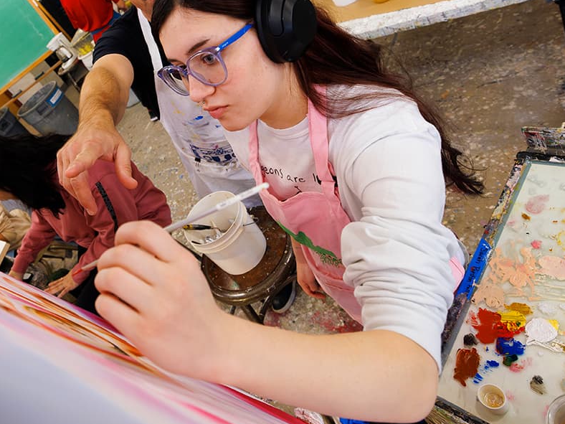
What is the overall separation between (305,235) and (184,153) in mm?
990

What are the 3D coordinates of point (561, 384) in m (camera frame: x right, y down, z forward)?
(0.62, 0.38, 1.19)

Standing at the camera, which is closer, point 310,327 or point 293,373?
point 293,373

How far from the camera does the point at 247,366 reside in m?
0.64

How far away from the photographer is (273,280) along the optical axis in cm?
191

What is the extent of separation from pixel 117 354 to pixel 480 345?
1.01 metres

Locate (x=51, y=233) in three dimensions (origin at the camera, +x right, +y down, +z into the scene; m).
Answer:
(-1.33, 0.13, 2.56)

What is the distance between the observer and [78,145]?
1264 millimetres

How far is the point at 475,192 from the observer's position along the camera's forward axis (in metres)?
1.73

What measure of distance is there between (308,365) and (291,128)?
0.74 meters

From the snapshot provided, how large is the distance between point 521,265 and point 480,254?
10cm

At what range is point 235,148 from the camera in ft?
5.25

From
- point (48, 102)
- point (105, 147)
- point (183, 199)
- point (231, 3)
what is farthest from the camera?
point (48, 102)

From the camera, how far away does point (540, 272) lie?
4.51 feet

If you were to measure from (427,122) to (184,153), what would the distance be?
137cm

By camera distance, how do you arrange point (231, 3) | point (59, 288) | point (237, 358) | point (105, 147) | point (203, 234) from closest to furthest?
point (237, 358) < point (231, 3) < point (105, 147) < point (203, 234) < point (59, 288)

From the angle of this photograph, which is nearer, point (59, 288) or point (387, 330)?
point (387, 330)

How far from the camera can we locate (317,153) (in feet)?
4.05

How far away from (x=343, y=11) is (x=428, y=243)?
2.21 meters

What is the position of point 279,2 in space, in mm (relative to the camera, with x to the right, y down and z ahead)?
(-8, -483, 1058)

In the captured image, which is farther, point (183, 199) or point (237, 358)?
point (183, 199)

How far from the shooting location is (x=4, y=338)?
361 millimetres

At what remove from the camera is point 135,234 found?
0.57 metres
